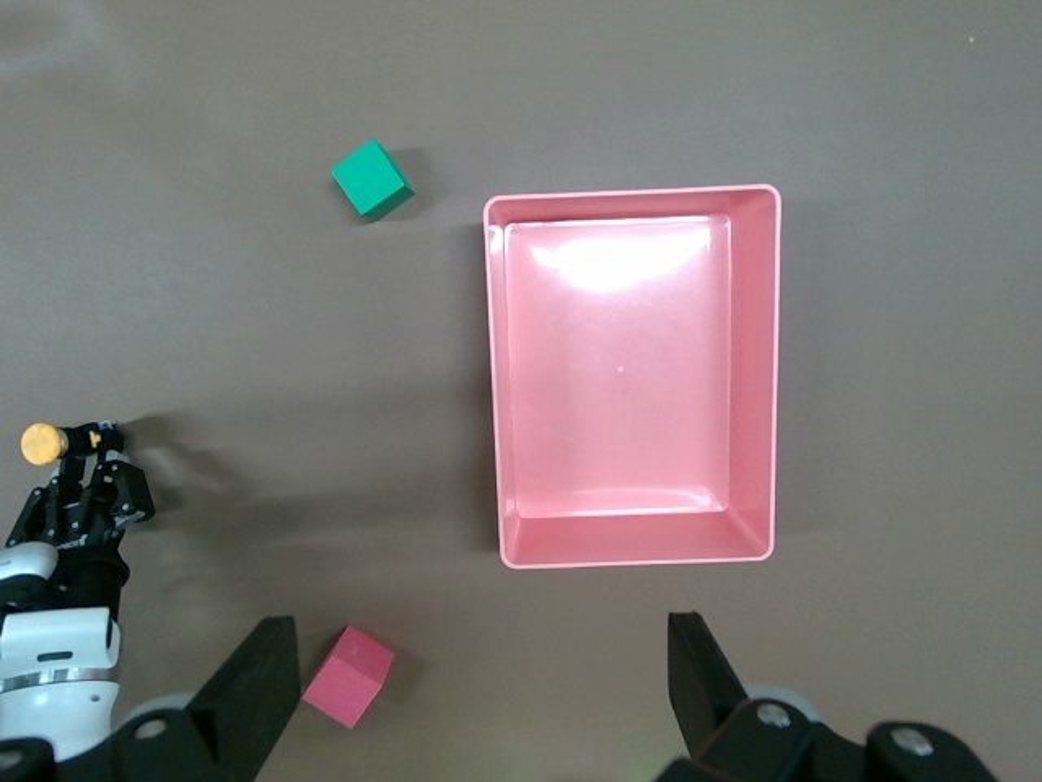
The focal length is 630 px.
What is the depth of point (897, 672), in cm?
67.5
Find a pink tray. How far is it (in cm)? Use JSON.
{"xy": [635, 300], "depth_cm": 61.7}
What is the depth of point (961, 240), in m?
0.598
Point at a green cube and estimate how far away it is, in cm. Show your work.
Location: (367, 175)
Opposite edges: (352, 154), (392, 209)
Size in the image = sqrt((392 - 352)^2 + (209 - 154)^2) = 68 px
Actual size ≈ 5.8 cm
Depth = focal length * actual size / size in the image = 630 * 5.8 / 68 = 53.7 cm
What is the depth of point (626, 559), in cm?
57.1
